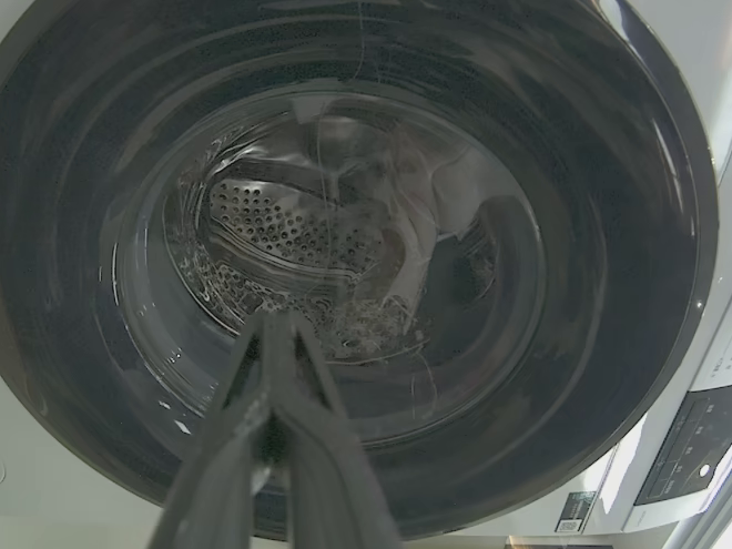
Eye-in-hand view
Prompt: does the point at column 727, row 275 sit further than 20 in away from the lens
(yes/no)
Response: No.

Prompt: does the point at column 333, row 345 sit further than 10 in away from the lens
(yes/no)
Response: Yes.

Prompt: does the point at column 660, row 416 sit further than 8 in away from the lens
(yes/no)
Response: Yes.

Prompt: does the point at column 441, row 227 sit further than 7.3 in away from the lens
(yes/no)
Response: Yes.

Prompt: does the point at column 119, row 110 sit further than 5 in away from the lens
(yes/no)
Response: Yes.

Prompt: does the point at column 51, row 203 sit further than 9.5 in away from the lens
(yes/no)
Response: Yes.

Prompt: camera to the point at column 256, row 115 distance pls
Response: ~12.9 in.

